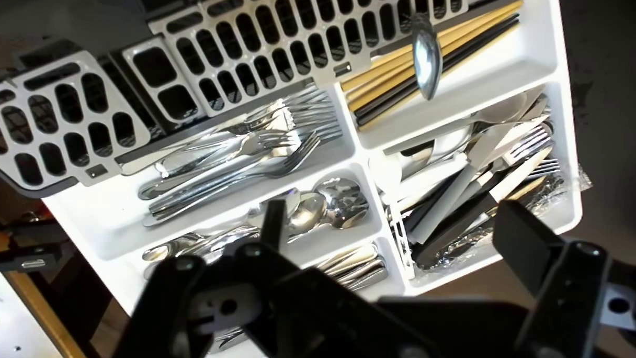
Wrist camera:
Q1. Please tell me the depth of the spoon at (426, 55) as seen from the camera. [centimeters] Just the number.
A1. 22.3

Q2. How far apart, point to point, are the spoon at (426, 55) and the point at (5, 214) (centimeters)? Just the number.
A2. 47.6

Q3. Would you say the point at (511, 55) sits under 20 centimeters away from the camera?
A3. no

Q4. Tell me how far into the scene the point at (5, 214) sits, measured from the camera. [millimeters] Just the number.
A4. 433

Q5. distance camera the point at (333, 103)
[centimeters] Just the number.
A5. 37.9

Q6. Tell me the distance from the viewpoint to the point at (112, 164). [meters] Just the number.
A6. 0.256

